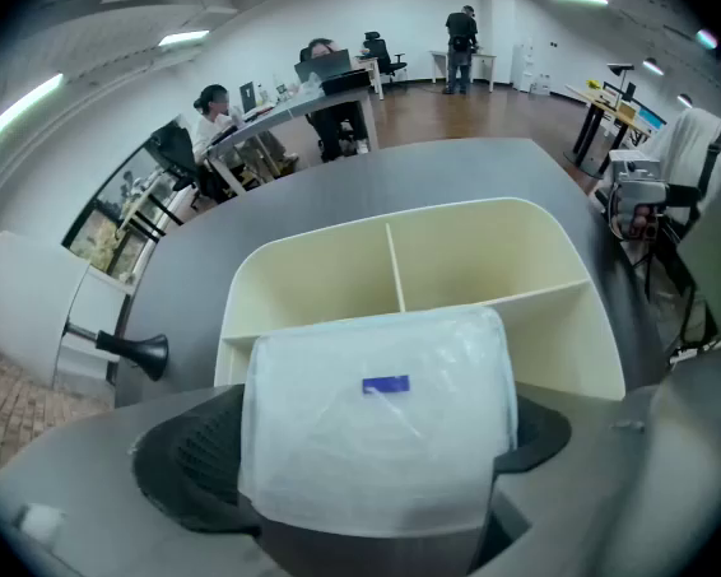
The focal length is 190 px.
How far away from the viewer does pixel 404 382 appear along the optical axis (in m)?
0.064

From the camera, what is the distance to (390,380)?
0.215ft

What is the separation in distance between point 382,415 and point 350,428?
0.012m

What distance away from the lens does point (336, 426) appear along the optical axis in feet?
0.200

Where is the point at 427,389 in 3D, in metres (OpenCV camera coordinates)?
(0.024, 0.036, 0.062)

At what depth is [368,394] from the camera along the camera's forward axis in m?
0.064

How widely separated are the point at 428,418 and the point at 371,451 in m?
0.023

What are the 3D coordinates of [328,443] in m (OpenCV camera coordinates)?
(-0.011, 0.057, 0.058)

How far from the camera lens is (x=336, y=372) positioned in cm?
7.0

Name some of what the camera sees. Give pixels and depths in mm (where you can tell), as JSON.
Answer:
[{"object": "cream divided box", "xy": [493, 257]}, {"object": "plastic-wrapped tissue pack", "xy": [380, 415], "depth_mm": 60}]

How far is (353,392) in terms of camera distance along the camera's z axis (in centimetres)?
6.5

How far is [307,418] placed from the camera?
64mm

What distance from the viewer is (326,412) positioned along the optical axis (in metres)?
0.064
